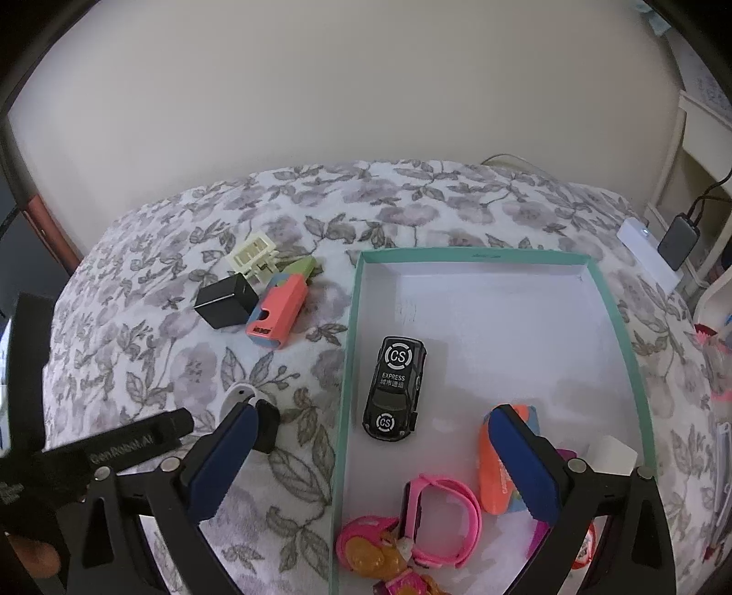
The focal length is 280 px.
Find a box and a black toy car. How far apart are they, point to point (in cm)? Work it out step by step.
Box: pixel (530, 327), depth ≈ 21.1 cm
Black toy car: pixel (390, 414), depth ≈ 17.1 cm
Offset across the image ≈ 13.3 cm
Depth offset = 21.1 - 17.1 = 4.0 cm
Straight-line distance = sqrt(offset across the image^2 + depth offset^2) = sqrt(13.3^2 + 4.0^2) = 13.9 cm
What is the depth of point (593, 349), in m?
0.190
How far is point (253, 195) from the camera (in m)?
0.396
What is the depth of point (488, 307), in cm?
22.7
